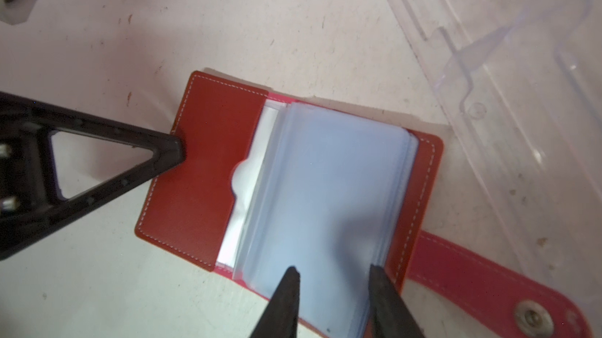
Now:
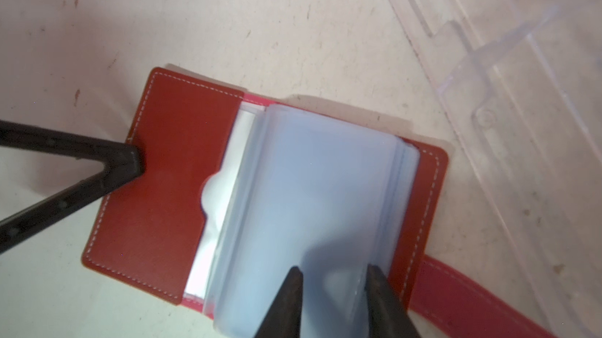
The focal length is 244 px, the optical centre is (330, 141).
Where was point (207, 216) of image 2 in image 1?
[236, 197]
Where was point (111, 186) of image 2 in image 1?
[159, 170]
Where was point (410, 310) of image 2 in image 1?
[408, 280]
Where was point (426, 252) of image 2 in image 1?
[423, 228]
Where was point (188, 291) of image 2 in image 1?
[220, 260]
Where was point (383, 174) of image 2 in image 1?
[385, 158]
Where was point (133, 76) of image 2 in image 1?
[176, 80]
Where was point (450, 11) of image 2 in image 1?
[446, 18]
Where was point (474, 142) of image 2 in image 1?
[466, 131]
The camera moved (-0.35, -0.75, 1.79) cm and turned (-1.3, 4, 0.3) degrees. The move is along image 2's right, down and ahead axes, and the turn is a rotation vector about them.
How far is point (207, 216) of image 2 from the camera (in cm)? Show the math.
Same point in image 1: (236, 197)
Lens distortion: small
With the camera's turn undone = (236, 197) rotated by (1.3, -4, -0.3) degrees = (217, 193)
Shift in y = 193 - 216 = -23 px
Pixels from centre = 193 - 141 = 52 px
Depth = (focal length × move down - pixels from centre × move ahead) / shift = (244 × (-0.75) - 52 × 1.79) / (-23) = (-183 - 93.08) / (-23) = -276.08 / (-23) = 12.0 cm
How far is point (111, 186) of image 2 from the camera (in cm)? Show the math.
Same point in image 1: (159, 170)
Lens distortion: small
With the camera's turn undone = (159, 170) rotated by (1.3, -4, -0.3) degrees = (133, 167)
Shift in x = 133 - 111 = 22 px
Pixels from centre = 133 - 330 = -197 px
Depth = (focal length × move right - pixels from centre × move ahead) / shift = (244 × (-0.35) - (-197) × 1.79) / 22 = (-85.4 - (-352.63)) / 22 = 267.23 / 22 = 12.1 cm
